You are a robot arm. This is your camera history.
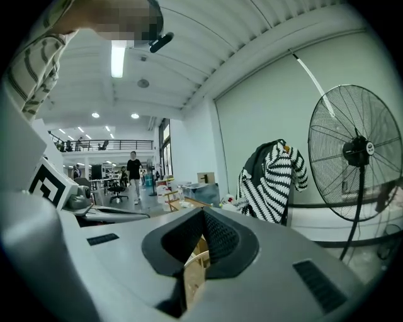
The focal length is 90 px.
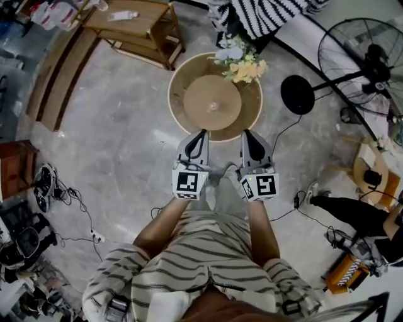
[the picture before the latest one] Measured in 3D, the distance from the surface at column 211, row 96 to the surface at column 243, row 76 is 0.77 m.
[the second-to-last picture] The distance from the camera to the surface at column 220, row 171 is 1.69 m.
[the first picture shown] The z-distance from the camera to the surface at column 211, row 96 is 1.84 m.
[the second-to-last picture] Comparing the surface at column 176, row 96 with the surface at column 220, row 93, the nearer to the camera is the surface at column 220, row 93.
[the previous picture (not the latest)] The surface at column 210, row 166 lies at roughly 1.80 m from the camera.
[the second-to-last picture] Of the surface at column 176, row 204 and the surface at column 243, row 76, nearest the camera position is the surface at column 176, row 204.
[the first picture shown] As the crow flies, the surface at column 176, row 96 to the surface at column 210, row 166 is 1.89 m.
